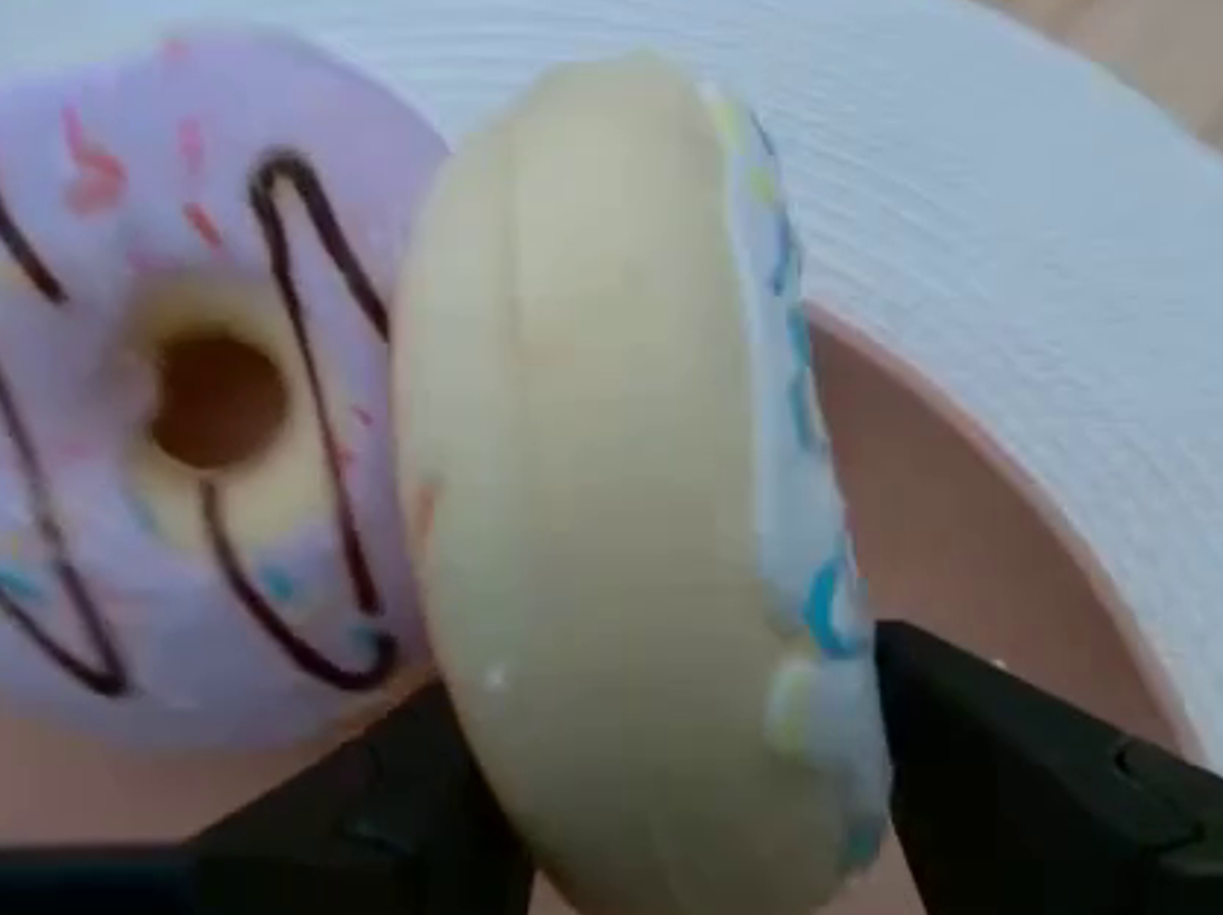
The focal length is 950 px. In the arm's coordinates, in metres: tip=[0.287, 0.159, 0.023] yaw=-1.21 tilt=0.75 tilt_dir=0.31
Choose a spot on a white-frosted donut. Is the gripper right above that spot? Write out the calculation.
White-frosted donut: at (637, 511)
Spot straight below the gripper: (717, 671)
Offset right in the picture ≈ -0.011 m
Offset up in the picture ≈ 0.001 m
Picture right, in the arm's axes = (cos(yaw), sin(yaw)) = (cos(-1.21), sin(-1.21)) = (0.353, -0.936)
Picture up, in the arm's axes = (-sin(yaw), cos(yaw)) = (0.936, 0.353)
Move = offset right × picture right + offset up × picture up = -0.011 × (0.353, -0.936) + 0.001 × (0.936, 0.353) = (-0.003, 0.011) m
Target = tip + move = (0.287, 0.159) + (-0.003, 0.011) = (0.284, 0.170) m
Distance to move = √((-0.003)² + 0.011²) = 0.011 m
Lined up (within 0.02 m)? 0.011 < 0.02, so yes
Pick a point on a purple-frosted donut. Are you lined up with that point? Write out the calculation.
Purple-frosted donut: at (127, 409)
Spot straight below the gripper: (717, 671)
Offset right in the picture ≈ -0.063 m
Offset up in the picture ≈ 0.023 m
Picture right, in the arm's axes = (cos(yaw), sin(yaw)) = (cos(-1.21), sin(-1.21)) = (0.353, -0.936)
Picture up, in the arm's axes = (-sin(yaw), cos(yaw)) = (0.936, 0.353)
Move = offset right × picture right + offset up × picture up = -0.063 × (0.353, -0.936) + 0.023 × (0.936, 0.353) = (-0.001, 0.067) m
Target = tip + move = (0.287, 0.159) + (-0.001, 0.067) = (0.286, 0.226) m
Distance to move = √((-0.001)² + 0.067²) = 0.067 m
Lined up (within 0.02 m)? 0.067 ≥ 0.02, so no
